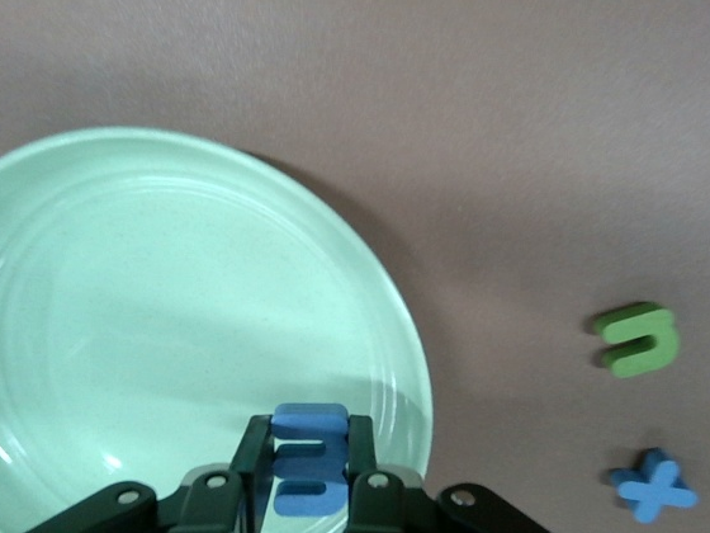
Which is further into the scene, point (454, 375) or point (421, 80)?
point (454, 375)

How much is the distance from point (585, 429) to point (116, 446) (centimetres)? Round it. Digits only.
20

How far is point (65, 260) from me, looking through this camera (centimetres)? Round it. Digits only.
19

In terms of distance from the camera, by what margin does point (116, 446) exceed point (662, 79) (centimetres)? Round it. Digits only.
5

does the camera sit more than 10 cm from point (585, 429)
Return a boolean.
true

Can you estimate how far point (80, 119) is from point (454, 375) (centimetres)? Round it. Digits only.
17

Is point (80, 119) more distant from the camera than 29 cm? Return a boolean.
false

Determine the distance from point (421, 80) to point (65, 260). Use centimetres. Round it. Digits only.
15

